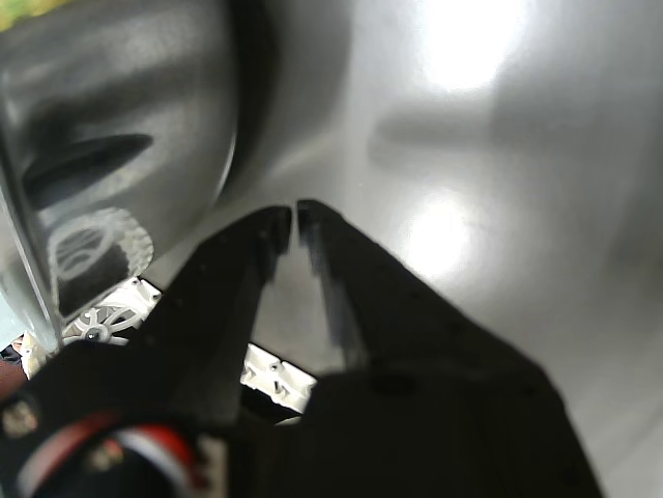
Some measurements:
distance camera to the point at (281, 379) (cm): 23.4
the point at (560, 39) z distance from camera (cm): 8.8
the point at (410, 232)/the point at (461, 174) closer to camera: point at (461, 174)
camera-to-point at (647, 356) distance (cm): 11.3
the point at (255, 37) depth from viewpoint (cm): 14.1
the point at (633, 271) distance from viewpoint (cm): 10.6
